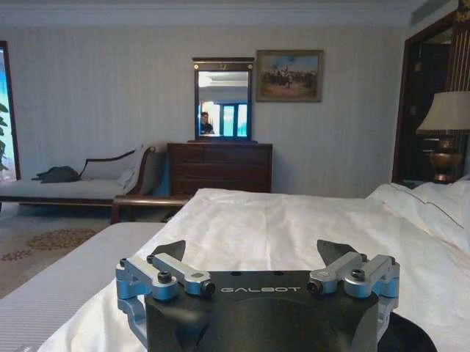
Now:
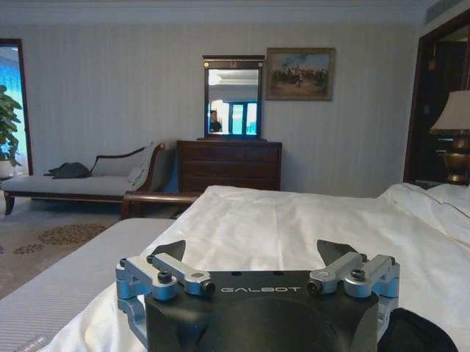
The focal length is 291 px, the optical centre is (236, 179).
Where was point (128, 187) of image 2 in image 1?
[118, 190]
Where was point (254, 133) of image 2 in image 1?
[245, 134]
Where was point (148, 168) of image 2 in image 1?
[139, 171]
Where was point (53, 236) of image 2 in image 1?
[42, 241]
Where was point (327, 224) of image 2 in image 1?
[316, 225]
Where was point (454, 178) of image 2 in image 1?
[440, 177]
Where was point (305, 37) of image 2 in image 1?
[294, 39]
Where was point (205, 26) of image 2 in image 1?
[194, 29]
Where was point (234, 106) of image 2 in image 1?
[225, 108]
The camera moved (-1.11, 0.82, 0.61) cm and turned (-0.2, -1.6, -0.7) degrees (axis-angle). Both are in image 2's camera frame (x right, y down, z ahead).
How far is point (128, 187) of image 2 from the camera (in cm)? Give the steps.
Match in image 1: (118, 190)
Lens distortion: small
Corrected for the turn = (118, 190) rotated by (0.2, 1.6, 0.7) degrees = (127, 187)
Shift in x = 127 - 128 = -1 px, too small to triangulate
Depth ≈ 310.9 cm
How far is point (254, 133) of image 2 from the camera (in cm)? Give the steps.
Match in image 1: (245, 134)
Lens distortion: small
Corrected for the turn = (245, 134) rotated by (0.2, 1.6, 0.7) degrees = (254, 133)
Shift in x = 254 - 254 = 0 px, too small to triangulate
Depth ≈ 358.3 cm
